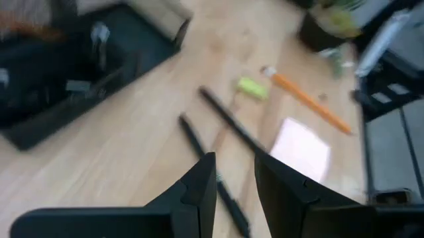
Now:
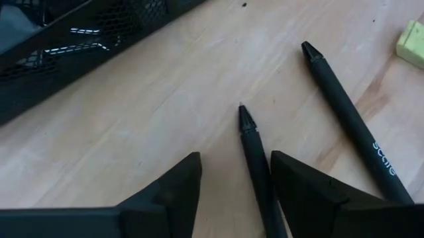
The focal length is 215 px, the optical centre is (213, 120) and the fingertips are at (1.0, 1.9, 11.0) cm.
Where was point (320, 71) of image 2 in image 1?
[211, 97]
